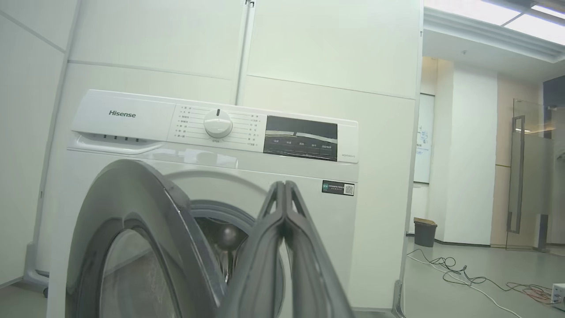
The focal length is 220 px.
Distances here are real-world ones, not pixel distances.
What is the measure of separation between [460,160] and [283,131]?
3543 mm

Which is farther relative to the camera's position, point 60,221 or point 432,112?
point 432,112

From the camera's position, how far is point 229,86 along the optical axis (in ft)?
3.34

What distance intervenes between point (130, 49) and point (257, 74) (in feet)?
1.93

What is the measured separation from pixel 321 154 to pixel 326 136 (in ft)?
0.13

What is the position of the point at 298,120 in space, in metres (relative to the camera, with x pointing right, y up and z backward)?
(0.034, 0.071, -0.451)

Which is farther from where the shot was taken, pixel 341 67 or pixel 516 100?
pixel 516 100

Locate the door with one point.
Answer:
[145,212]

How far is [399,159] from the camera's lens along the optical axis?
3.660 ft

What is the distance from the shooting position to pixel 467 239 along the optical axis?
9.639 feet

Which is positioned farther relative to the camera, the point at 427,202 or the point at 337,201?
the point at 427,202

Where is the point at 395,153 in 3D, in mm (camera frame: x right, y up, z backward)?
(582, 7, -1111)

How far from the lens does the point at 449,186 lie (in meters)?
2.97

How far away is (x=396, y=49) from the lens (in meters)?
1.09

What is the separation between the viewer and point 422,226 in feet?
9.52

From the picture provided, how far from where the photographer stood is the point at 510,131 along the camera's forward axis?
2.96 m

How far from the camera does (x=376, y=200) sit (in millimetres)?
1117

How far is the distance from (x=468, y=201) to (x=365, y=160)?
2.95 meters
